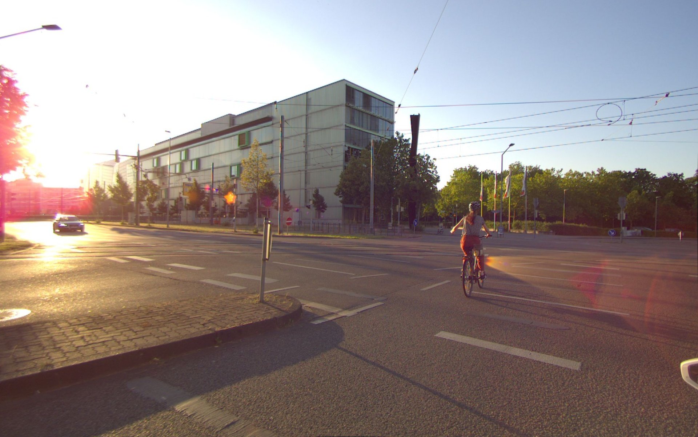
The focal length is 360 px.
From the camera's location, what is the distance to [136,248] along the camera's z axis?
12.8m

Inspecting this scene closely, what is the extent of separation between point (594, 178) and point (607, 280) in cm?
8646

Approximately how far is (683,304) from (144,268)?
1049 centimetres

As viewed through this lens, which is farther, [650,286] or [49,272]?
[49,272]

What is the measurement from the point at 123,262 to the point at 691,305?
11.9 metres

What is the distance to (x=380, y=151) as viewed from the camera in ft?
198

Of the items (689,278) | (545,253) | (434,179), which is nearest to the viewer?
(689,278)

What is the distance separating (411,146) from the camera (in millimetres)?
58339

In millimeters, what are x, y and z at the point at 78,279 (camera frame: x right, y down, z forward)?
(-5410, 1115, 7091)

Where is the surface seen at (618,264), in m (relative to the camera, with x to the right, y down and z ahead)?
(7.30, 1.12, 9.78)

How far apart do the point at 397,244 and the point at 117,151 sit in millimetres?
21140

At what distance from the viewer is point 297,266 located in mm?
8977

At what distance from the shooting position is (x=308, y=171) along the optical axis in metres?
71.7

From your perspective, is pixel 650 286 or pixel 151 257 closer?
pixel 650 286

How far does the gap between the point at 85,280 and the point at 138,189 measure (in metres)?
42.2

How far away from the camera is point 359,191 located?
2148 inches

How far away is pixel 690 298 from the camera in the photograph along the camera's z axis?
5.94 metres

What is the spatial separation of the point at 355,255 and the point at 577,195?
251 feet

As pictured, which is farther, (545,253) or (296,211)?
(296,211)

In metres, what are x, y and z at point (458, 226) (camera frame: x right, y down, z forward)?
(2.04, 0.10, 6.82)

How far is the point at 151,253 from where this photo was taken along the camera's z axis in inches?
452

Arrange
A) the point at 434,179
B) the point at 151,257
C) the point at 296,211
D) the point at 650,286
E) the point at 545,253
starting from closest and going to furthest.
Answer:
1. the point at 650,286
2. the point at 151,257
3. the point at 545,253
4. the point at 434,179
5. the point at 296,211

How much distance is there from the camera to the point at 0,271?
7.86 meters
